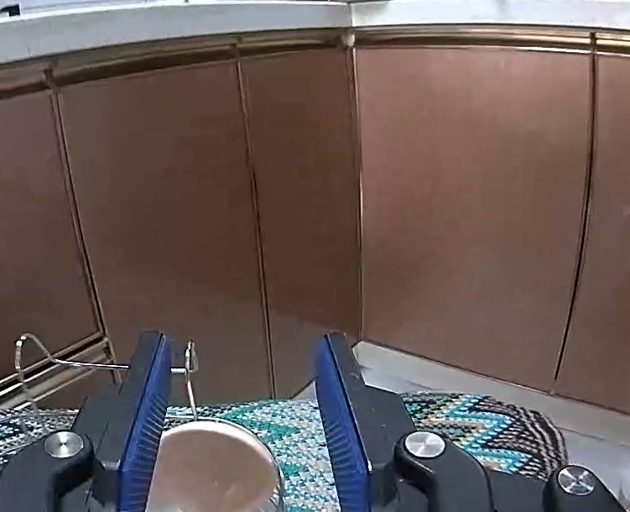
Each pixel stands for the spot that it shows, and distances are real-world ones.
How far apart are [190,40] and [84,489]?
2.092 ft

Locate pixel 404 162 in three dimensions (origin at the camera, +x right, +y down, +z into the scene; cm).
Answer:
(17.0, -17.1, 94.7)

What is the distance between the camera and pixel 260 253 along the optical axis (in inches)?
32.16

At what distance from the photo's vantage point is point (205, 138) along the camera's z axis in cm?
67.4

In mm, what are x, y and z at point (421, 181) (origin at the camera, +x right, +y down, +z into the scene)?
(200, -134, 942)

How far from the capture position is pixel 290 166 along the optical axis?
0.836 metres

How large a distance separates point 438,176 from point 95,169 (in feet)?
1.989

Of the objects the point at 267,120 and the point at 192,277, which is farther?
the point at 267,120

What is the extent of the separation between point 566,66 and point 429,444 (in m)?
0.805

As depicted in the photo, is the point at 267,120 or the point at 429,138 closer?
the point at 267,120

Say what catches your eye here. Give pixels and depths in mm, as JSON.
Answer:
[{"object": "metal ladle", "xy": [210, 491], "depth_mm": 186}, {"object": "brown cabinets", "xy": [475, 197], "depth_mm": 890}, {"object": "white counter", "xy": [148, 21], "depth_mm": 543}, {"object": "zigzag mat", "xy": [494, 429], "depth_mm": 365}]

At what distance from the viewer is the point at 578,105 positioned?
723 millimetres

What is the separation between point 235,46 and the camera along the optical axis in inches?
26.77

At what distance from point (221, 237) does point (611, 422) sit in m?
0.816

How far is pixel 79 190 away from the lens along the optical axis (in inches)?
20.90

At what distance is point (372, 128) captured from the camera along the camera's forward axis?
0.960m

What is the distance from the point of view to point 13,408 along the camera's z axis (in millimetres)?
499

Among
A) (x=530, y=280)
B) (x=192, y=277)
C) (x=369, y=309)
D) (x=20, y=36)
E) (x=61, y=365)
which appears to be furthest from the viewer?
(x=369, y=309)
